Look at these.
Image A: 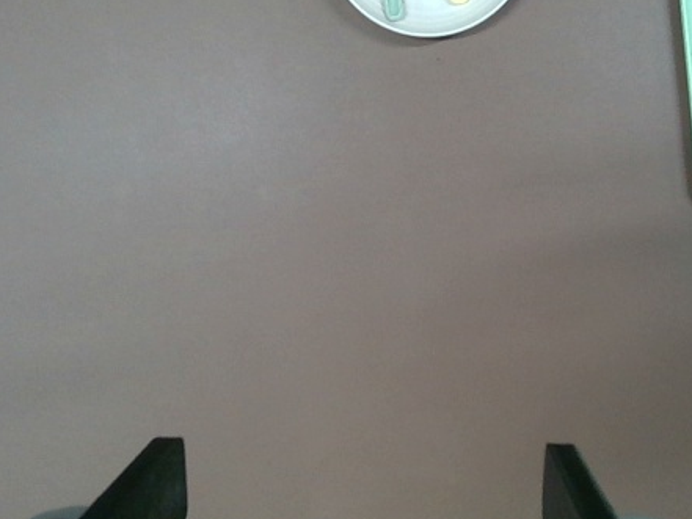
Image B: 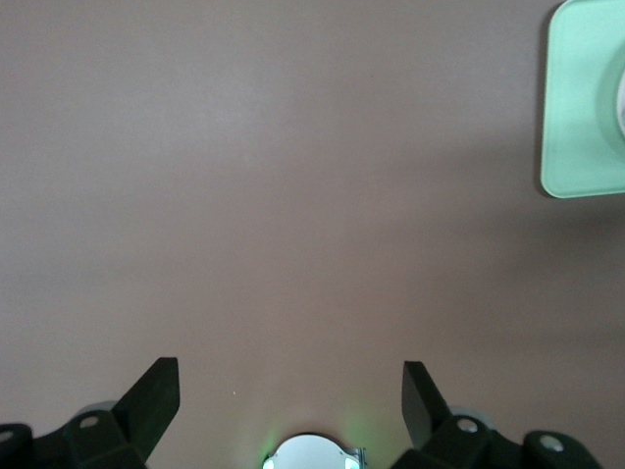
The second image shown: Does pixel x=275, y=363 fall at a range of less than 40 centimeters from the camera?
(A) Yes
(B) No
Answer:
B
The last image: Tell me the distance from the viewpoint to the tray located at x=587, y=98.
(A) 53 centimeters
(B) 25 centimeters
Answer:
A
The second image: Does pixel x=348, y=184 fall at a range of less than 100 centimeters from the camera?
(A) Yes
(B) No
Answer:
A
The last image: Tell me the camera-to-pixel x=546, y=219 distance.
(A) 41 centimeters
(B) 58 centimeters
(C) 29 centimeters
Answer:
B
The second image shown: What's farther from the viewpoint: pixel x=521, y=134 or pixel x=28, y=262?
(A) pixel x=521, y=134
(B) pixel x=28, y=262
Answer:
B
